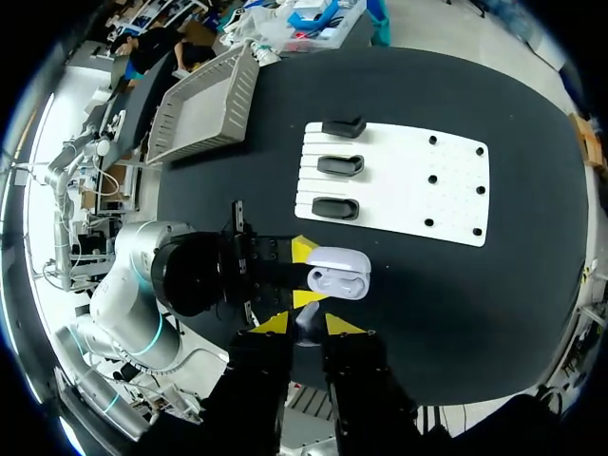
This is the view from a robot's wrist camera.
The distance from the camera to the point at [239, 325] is 0.396m.
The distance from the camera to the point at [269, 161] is 0.335m.
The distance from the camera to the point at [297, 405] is 0.495m.
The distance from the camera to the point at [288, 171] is 0.322m.
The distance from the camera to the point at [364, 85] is 0.258m.
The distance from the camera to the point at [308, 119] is 0.302m.
